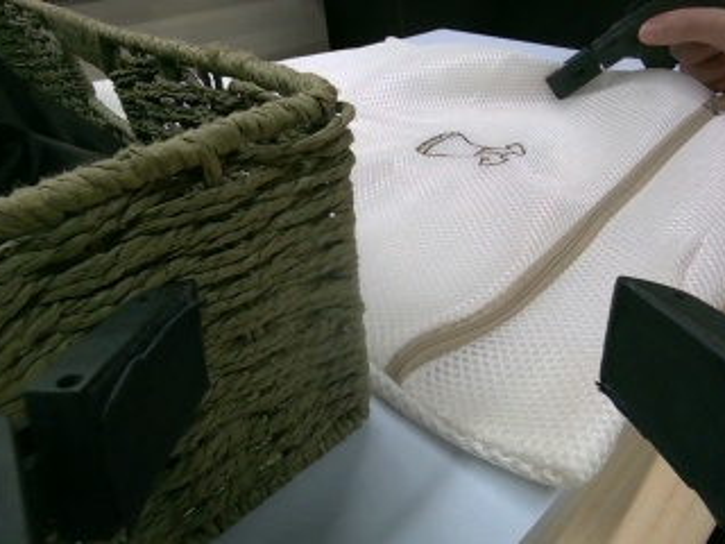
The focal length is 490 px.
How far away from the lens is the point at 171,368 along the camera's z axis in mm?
76

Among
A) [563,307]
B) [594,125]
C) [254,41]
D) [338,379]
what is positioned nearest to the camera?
[338,379]

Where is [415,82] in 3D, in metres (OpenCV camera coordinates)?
(0.051, -0.183, 0.477)

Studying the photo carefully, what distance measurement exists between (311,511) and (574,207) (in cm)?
22.4

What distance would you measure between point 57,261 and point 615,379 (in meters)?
0.101

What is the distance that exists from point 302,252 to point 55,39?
23.2cm

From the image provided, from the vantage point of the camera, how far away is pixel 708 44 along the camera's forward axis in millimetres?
361

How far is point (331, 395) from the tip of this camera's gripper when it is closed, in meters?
0.058

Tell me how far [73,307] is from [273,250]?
0.043 metres

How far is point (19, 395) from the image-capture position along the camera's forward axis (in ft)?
0.268

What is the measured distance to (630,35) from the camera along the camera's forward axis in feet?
1.265

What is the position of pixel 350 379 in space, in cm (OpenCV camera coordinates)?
(-0.4, 3.5, 16.1)

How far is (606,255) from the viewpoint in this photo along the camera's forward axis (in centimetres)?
25.3

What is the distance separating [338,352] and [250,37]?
4.981 feet

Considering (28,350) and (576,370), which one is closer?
(28,350)

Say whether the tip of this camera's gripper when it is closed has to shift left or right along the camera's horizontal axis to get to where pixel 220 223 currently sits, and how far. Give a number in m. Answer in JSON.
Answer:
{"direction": "left", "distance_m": 0.038}

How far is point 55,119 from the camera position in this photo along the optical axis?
9.17 inches

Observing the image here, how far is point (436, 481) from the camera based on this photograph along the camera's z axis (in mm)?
167

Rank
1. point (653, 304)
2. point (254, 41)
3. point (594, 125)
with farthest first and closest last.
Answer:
point (254, 41), point (594, 125), point (653, 304)

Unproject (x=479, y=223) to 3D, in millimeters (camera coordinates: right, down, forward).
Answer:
(67, -28, 283)

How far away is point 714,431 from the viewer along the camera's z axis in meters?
0.069

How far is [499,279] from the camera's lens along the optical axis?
9.49 inches

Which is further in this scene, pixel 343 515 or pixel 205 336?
pixel 343 515

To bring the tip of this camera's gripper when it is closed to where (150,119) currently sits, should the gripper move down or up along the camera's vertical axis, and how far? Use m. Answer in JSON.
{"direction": "up", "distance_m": 0.069}

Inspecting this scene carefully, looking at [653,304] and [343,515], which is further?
[343,515]

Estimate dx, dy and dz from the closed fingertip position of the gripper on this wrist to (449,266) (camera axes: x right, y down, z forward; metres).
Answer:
(0.036, -0.010, 0.139)
